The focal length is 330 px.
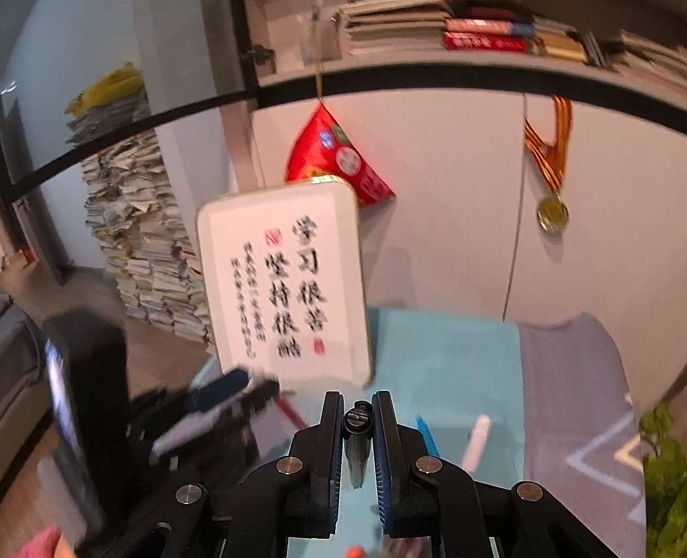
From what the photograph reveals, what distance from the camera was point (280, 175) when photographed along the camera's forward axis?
66.6 centimetres

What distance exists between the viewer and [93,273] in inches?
85.62

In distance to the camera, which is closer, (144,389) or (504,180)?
(504,180)

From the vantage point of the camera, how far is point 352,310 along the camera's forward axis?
1.175ft

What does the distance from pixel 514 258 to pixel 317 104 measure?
462mm

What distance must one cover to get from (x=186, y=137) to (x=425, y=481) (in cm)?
76.1

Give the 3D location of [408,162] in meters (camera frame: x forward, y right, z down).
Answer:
(0.549, 0.112, -0.207)

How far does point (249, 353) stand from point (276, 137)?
0.445 meters

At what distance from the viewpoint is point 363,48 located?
20.22 inches

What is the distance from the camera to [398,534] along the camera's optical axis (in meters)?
0.060

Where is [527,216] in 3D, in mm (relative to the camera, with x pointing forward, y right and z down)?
(508, 320, -118)

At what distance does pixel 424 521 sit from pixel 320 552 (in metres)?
0.248

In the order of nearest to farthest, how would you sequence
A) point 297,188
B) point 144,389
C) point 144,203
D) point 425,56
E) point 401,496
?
point 401,496, point 297,188, point 425,56, point 144,203, point 144,389

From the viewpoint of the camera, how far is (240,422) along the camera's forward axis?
0.170 m

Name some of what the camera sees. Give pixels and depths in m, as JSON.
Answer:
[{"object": "dark grey pen", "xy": [357, 449], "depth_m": 0.107}, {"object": "red hanging ornament", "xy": [338, 157], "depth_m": 0.505}]

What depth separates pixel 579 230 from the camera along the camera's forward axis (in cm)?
47.4

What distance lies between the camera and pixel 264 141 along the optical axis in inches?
24.94

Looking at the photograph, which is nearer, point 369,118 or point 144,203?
point 369,118
